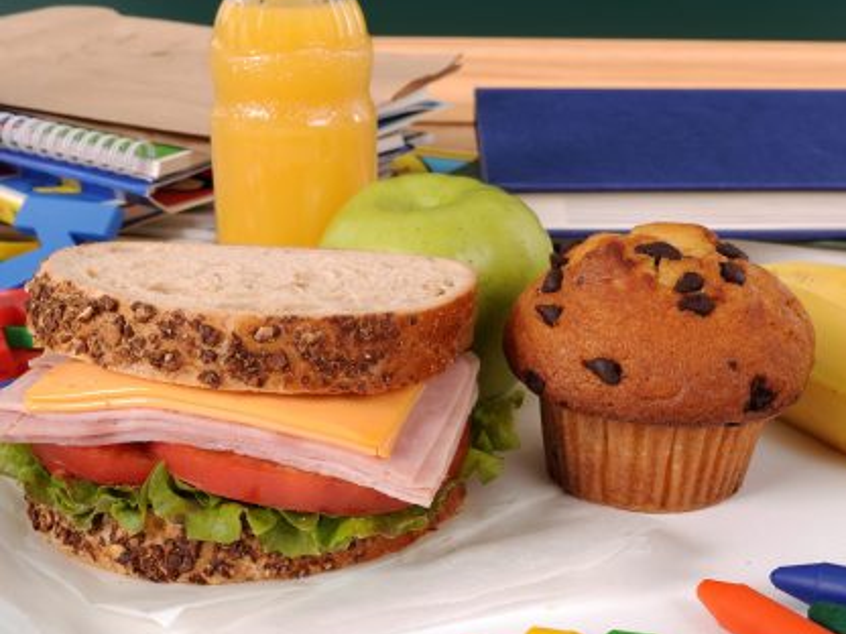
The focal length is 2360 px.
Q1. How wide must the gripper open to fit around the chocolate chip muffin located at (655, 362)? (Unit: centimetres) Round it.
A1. 8 centimeters

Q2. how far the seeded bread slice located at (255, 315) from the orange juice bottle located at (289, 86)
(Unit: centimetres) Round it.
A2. 20 centimeters

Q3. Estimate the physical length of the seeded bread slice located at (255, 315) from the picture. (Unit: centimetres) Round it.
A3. 12 centimeters

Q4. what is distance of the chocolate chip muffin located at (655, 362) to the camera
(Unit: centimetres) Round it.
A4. 67 centimeters

